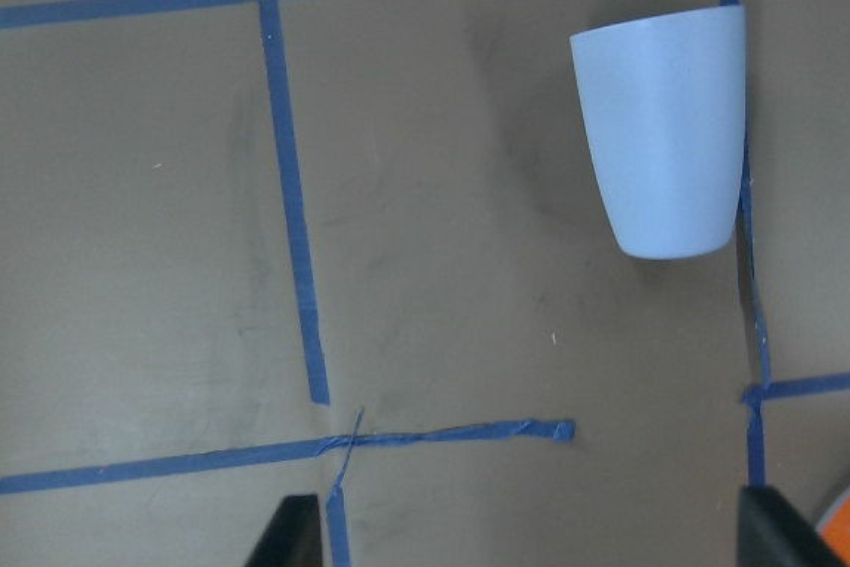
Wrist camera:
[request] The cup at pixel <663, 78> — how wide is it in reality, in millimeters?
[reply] Close to 68 millimeters.
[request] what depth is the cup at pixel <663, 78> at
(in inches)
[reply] Maybe 11.3 inches.
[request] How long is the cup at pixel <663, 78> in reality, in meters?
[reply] Approximately 0.106 meters.
